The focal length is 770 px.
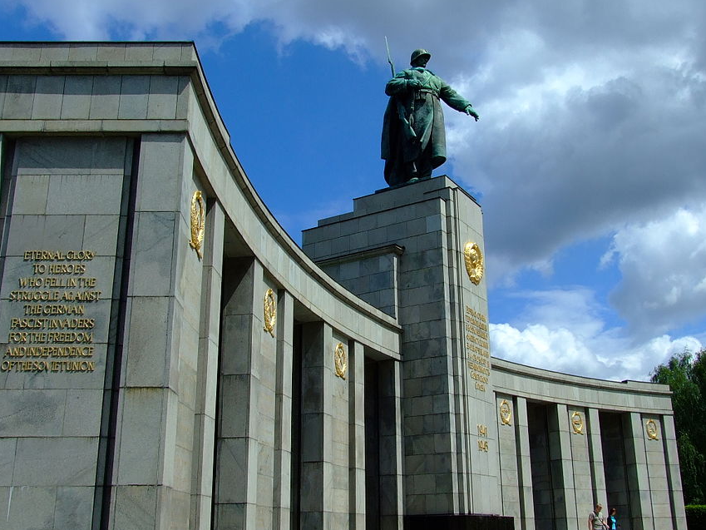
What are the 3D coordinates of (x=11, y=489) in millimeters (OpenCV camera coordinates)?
(-5238, 3447, 11981)

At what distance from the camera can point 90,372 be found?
1253 centimetres

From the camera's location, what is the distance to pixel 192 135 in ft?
45.9

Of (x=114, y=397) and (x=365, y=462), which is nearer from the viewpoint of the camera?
(x=114, y=397)

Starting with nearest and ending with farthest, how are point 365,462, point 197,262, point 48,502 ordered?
point 48,502 → point 197,262 → point 365,462

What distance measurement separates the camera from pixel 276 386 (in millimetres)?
18709

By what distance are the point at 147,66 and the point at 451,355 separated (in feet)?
45.9

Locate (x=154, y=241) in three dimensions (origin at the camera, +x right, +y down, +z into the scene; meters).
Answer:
(-3.32, -0.39, 13.07)

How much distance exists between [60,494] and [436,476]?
45.3ft

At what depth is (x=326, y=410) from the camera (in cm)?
2079

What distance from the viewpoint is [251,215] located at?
57.8 ft

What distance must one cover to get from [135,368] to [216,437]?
16.0ft

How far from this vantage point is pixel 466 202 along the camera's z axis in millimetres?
27021

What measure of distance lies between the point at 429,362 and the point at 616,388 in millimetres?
13642

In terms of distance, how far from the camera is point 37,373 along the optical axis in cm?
1253

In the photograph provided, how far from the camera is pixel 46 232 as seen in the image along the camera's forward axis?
43.5ft

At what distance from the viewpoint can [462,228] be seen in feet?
85.5

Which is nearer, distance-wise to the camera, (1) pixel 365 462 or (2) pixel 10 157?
(2) pixel 10 157

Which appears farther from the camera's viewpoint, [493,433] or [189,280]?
[493,433]

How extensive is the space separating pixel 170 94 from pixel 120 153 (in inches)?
53.8

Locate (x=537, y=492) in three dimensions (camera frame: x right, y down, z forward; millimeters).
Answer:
(7580, 9323, 31404)

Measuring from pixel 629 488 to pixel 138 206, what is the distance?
2754 cm

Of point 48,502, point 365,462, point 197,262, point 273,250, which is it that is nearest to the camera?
point 48,502
